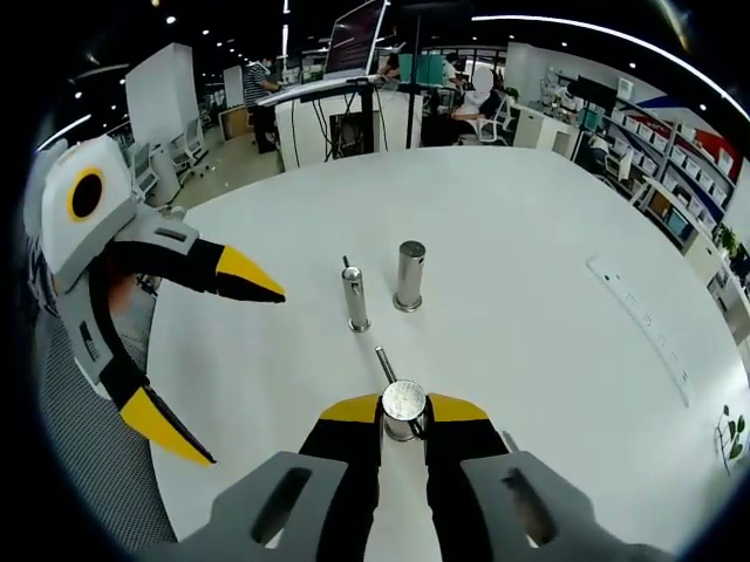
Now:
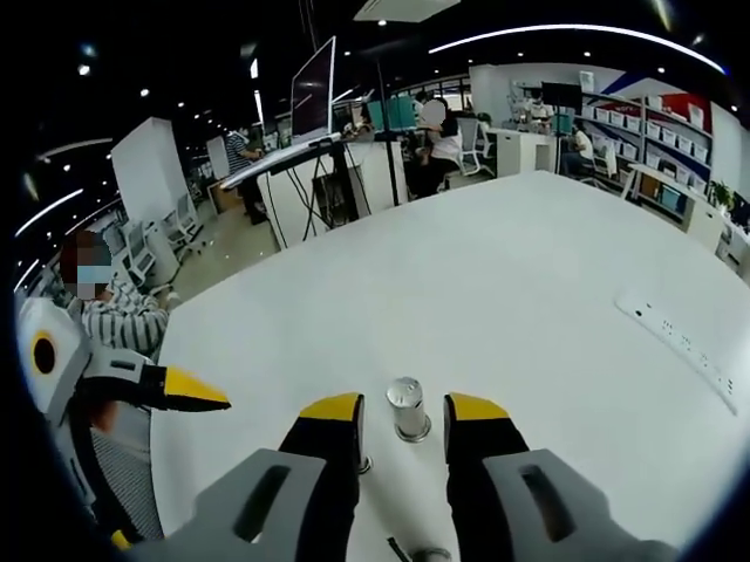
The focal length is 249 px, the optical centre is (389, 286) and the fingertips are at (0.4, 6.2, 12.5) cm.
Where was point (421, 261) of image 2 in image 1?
[429, 193]
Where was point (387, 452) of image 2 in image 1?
[384, 319]
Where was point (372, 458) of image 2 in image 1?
[371, 319]
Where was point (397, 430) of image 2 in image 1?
[395, 299]
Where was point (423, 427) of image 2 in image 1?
[416, 300]
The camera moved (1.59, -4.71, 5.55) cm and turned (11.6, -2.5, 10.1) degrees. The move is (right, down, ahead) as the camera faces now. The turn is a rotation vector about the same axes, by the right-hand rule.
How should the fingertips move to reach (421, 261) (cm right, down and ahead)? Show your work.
Same point in image 1: (429, 193)
Lens distortion: too large to triangulate
Depth ≈ 33.7 cm
Right of the camera = (x − centre x) × depth ÷ focal length = (421 − 389) × 33.7 ÷ 249 = 4.3 cm
Down from the camera = (y − centre y) × depth ÷ focal length = (261 − 286) × 33.7 ÷ 249 = -3.4 cm
From the fingertips = (right, down, depth) − fingertips = (4.3, -3.4, 33.7) − (0.4, 6.2, 12.5) = (3.9, -9.6, 21.2) cm
Is that point where the fingertips would close? no
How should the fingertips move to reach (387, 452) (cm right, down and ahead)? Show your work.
Same point in image 1: (384, 319)
Lens distortion: too large to triangulate
Depth ≈ 14.9 cm
Right of the camera ≈ -0.2 cm
Down from the camera ≈ 11.9 cm
From the fingertips = (right, down, depth) − fingertips = (-0.2, 11.9, 14.9) − (0.4, 6.2, 12.5) = (-0.6, 5.7, 2.4) cm
Is that point where the fingertips would close? no
